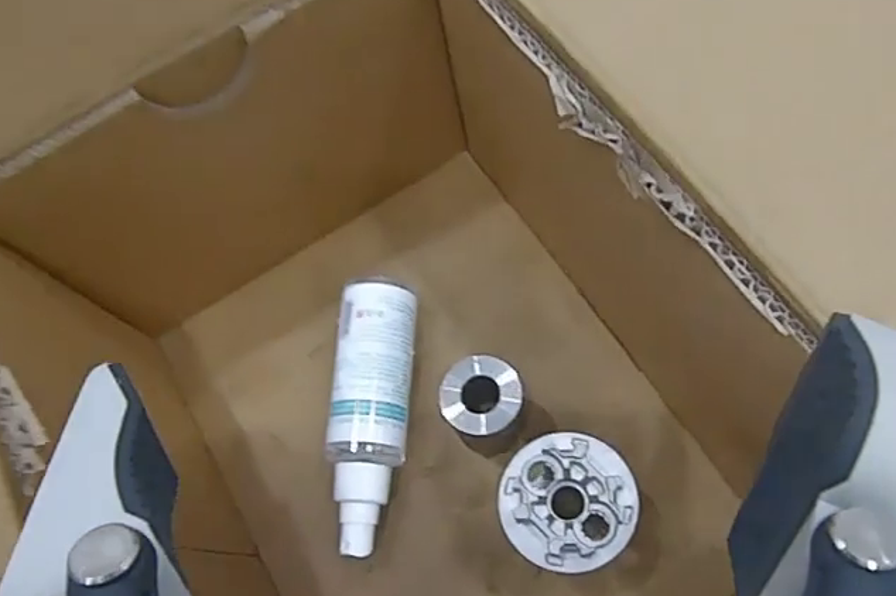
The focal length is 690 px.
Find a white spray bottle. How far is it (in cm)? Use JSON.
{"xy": [368, 377], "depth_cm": 32.4}
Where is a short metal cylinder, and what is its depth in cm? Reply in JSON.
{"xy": [481, 396], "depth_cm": 31.8}
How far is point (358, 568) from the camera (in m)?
0.328
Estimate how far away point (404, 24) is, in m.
0.317
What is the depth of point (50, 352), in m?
0.269
